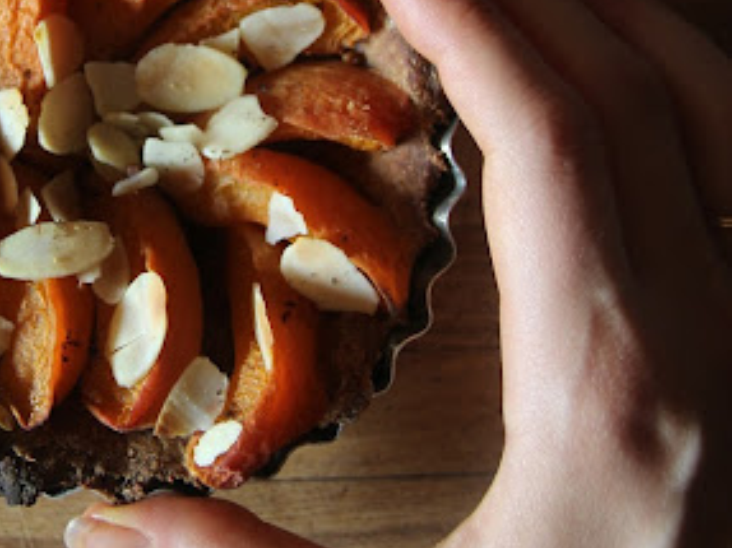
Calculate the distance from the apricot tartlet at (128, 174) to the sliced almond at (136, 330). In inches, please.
~1.1 inches
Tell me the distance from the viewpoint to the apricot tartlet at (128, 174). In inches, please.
~14.8 inches
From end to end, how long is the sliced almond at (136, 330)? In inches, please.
~0.8 inches
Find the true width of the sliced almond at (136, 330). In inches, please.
~0.4 inches
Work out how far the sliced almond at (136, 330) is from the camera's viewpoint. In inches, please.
~14.4 inches
